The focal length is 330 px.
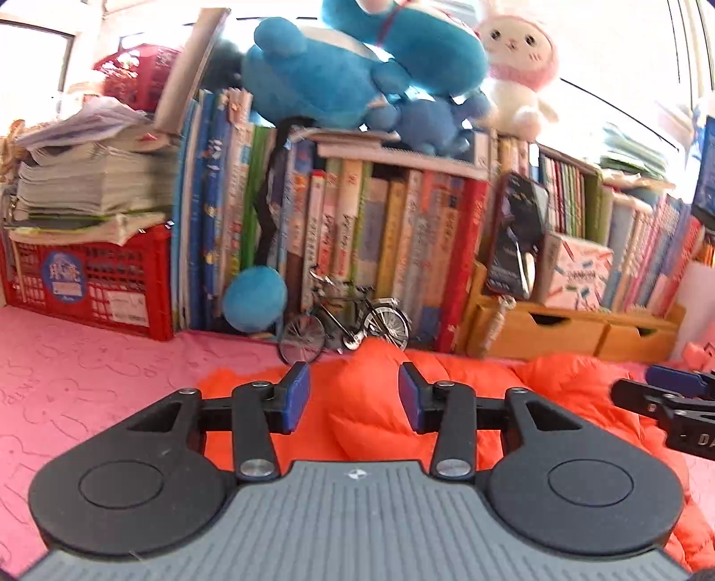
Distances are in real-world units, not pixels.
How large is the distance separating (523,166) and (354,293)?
0.973 ft

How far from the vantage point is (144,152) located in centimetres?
29.9

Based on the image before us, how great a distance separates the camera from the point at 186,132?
11.58 inches

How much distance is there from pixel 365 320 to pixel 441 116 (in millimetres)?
263

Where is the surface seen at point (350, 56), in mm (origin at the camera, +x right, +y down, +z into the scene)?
(-8, -261, 306)

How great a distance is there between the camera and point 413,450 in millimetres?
164

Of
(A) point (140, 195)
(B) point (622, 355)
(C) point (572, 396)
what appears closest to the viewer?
(C) point (572, 396)

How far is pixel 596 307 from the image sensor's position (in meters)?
0.41

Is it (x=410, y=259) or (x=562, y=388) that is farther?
(x=410, y=259)

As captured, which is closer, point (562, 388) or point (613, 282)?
point (562, 388)

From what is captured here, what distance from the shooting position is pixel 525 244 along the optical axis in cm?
39.7

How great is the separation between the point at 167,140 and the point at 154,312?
0.20 m

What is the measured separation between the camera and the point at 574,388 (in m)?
0.22

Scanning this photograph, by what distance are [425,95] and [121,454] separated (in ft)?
1.42

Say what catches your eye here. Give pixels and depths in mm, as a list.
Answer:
- orange jacket [376, 406]: 177 mm
- red crate [90, 282]: 335 mm
- pink bunny cloth [90, 380]: 257 mm

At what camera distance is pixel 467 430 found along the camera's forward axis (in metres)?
0.07

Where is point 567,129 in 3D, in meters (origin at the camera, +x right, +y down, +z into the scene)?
(0.334, -0.253, 0.405)

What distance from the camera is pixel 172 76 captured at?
10.50 inches
